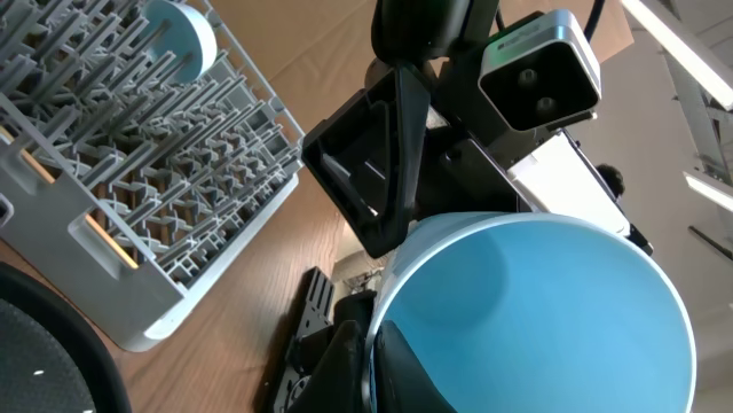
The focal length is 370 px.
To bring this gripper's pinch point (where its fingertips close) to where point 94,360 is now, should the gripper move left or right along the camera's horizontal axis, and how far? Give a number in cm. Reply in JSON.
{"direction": "left", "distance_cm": 23.8}

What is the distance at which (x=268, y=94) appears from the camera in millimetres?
746

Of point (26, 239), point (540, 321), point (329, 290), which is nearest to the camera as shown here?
point (540, 321)

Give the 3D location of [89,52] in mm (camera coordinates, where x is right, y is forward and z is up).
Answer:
(-339, 447, 188)

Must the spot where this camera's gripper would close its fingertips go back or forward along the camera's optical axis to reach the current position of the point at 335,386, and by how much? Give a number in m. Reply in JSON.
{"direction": "back", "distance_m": 0.032}

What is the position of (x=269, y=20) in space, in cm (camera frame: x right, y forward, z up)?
(-22.6, 84.0, 42.4)

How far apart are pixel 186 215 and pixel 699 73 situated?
459.4 cm

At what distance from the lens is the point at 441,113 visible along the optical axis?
200 millimetres

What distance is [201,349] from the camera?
434mm

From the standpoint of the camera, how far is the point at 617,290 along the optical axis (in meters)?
0.098

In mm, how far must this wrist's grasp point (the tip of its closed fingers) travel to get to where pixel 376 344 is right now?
14

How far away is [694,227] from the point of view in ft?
13.940

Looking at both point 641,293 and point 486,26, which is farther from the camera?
point 486,26

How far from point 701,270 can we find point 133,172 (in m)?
5.828

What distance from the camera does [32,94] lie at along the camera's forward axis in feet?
1.269

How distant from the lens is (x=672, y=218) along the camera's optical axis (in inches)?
167.28

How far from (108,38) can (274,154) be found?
34.3 cm

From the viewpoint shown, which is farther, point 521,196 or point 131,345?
point 131,345

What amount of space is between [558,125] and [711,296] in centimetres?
598.2

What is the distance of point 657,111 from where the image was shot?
3.921 meters

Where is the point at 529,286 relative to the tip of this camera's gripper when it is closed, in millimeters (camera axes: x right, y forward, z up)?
(55, 30, 7)

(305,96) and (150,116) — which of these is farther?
(305,96)

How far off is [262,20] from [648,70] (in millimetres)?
4427

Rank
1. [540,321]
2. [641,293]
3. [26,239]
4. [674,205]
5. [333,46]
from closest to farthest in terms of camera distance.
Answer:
[641,293], [540,321], [26,239], [333,46], [674,205]

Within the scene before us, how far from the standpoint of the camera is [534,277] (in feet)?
0.404

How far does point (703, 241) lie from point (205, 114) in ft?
18.295

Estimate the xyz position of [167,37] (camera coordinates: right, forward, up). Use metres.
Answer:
(-0.304, 0.556, 0.256)
